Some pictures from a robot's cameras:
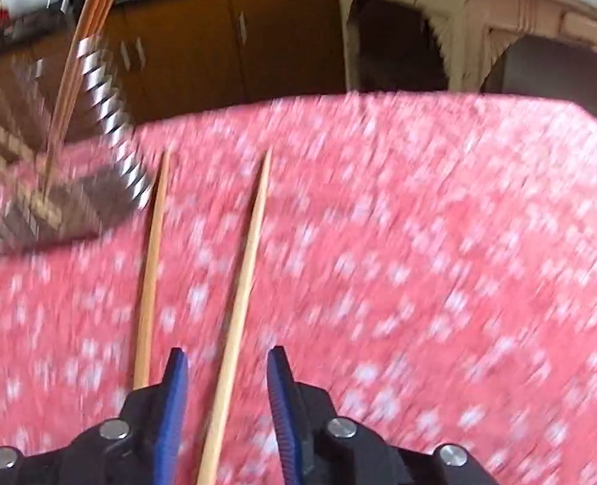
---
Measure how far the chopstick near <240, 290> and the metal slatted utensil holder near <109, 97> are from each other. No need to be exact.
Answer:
Around 15 centimetres, point to point.
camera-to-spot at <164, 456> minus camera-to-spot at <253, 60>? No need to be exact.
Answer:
Roughly -122 centimetres.
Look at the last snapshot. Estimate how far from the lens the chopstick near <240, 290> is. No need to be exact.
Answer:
Looks like 20 centimetres.
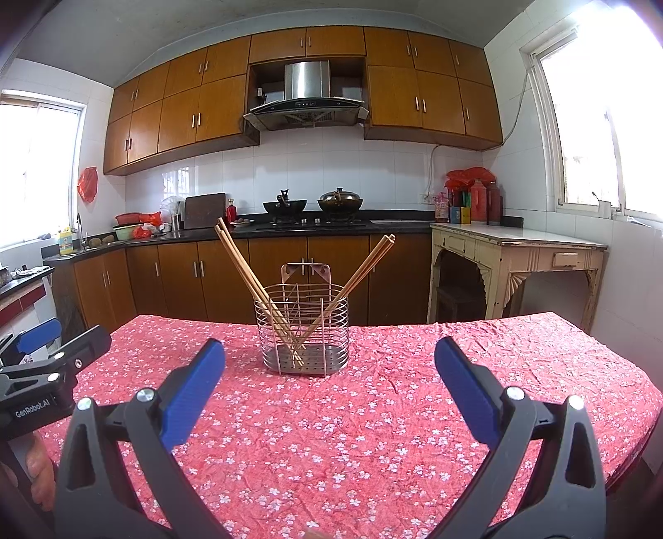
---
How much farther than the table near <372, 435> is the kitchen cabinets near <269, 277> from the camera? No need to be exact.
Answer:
134 centimetres farther.
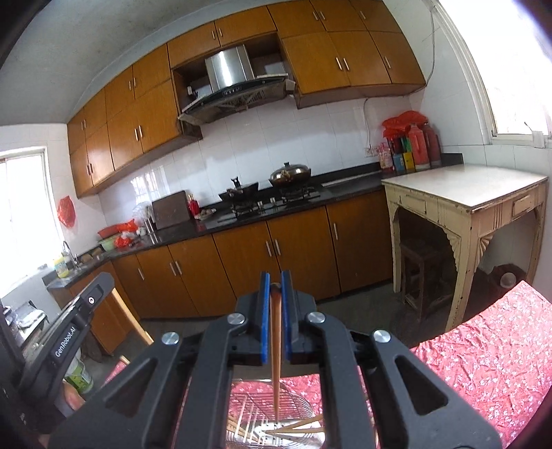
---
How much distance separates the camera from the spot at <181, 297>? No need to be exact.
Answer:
Estimated at 154 centimetres.
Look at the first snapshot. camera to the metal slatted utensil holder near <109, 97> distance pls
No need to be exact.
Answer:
That's 20 centimetres.
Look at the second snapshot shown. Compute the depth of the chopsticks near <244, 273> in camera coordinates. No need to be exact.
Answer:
39 centimetres, roughly.
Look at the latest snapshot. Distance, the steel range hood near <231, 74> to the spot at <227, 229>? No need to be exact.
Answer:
I get 117 centimetres.
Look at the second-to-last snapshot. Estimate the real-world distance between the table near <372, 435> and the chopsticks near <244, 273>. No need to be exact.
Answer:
Best guess: 30 centimetres.
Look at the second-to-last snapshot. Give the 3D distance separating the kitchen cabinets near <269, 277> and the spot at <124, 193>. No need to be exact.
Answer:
Just about 210 centimetres.
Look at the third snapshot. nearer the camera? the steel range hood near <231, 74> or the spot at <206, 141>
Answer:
Should be the steel range hood near <231, 74>.
